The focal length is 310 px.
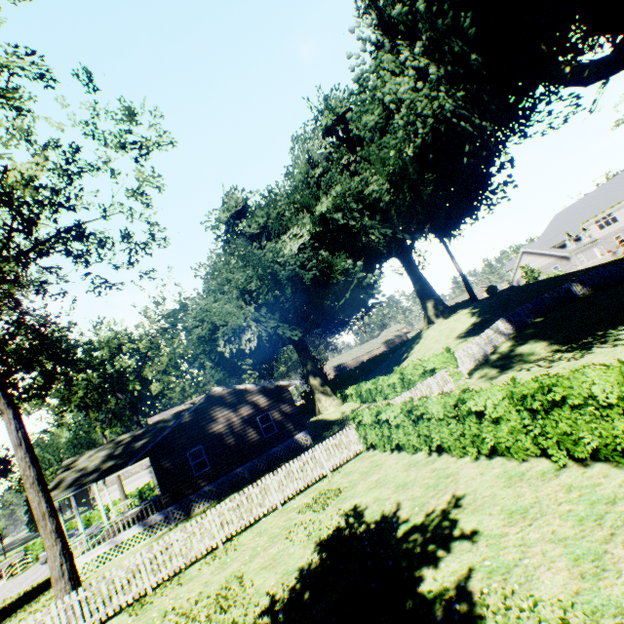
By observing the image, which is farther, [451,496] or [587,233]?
[587,233]

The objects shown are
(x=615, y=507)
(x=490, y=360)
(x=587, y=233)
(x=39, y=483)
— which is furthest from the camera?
(x=587, y=233)

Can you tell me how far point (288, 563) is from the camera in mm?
8422

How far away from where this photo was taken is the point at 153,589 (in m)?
10.9

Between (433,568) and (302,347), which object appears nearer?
(433,568)

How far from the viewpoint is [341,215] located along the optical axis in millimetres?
29781

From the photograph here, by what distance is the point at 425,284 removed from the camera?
38438mm

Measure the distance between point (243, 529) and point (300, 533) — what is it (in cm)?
412

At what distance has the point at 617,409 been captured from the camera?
5.62m

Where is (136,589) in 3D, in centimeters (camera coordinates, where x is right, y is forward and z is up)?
(-598, 1066, -948)

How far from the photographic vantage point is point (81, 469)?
66.4 feet

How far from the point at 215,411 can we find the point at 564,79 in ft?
90.4

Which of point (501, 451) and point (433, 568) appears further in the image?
point (501, 451)

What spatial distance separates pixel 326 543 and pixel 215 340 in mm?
28085

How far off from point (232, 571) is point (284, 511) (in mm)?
3175

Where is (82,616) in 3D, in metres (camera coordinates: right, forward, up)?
(-7.38, 10.03, -9.80)

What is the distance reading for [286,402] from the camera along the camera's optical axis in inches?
939

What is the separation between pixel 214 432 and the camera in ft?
70.7

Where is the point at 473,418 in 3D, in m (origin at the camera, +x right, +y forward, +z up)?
(4.38, 8.46, -2.90)

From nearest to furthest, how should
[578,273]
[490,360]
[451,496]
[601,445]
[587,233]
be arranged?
[601,445] < [451,496] < [490,360] < [578,273] < [587,233]

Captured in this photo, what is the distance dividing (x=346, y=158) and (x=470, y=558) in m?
36.6

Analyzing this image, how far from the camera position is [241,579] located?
8.63 meters

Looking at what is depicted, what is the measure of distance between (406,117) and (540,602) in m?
15.5
